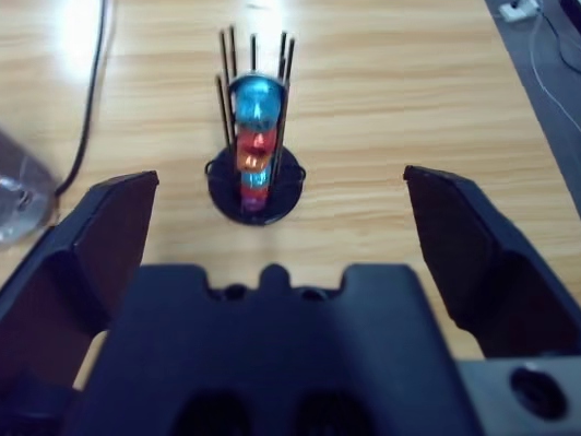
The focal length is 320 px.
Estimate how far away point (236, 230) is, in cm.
36.1
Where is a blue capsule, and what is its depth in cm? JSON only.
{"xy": [258, 103], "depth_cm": 18.6}
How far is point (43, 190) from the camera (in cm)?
32.5
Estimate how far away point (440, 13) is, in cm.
50.9
